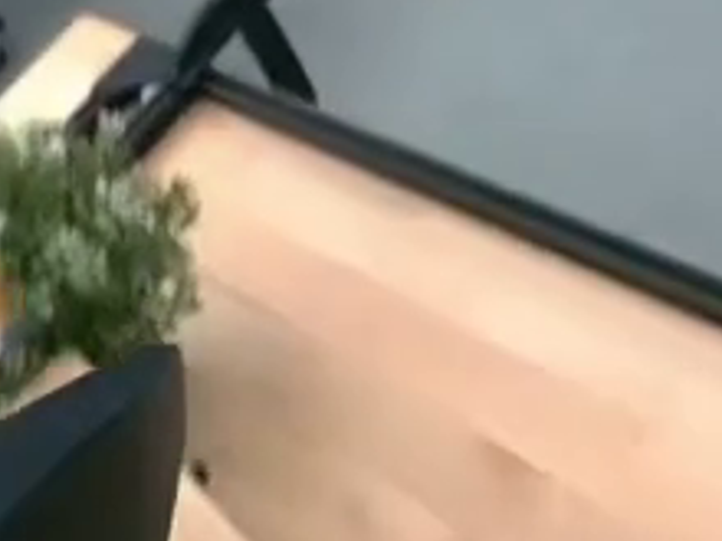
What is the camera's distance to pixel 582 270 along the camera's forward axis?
1.991 feet

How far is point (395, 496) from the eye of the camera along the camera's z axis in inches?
22.56

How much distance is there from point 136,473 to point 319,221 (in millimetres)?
604

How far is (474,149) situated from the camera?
1.82m

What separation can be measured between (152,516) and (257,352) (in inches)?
22.02

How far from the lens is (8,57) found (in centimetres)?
241.8

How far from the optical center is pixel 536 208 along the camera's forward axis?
619 mm

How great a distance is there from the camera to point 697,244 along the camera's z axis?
1575 mm

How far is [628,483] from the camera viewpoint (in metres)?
0.53

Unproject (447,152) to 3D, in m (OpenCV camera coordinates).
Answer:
(0.152, -0.206, 1.837)

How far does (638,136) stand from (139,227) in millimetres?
1324

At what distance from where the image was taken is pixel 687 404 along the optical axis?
21.39 inches

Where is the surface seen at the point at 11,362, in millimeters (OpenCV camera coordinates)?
(-159, 41, 495)

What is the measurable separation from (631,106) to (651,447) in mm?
1308

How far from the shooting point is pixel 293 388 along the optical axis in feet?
2.08

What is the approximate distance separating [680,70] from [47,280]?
1.47 meters

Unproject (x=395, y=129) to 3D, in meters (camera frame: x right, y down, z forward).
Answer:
(0.064, -0.255, 1.907)

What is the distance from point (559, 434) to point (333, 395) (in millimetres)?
135
